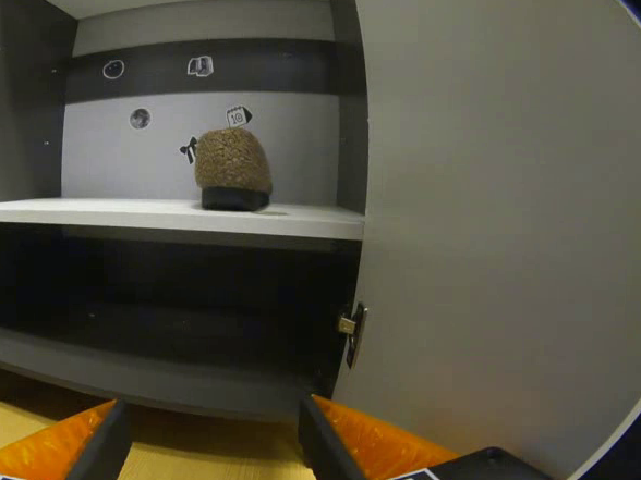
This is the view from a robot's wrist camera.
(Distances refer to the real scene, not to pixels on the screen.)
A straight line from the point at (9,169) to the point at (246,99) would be 398mm long.
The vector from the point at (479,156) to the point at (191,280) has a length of 514mm.
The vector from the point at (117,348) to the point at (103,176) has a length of 349mm.
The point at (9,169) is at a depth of 350mm.
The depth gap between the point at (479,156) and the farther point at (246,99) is 379mm.
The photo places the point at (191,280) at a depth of 549mm.
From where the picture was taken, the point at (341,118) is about 522mm away.
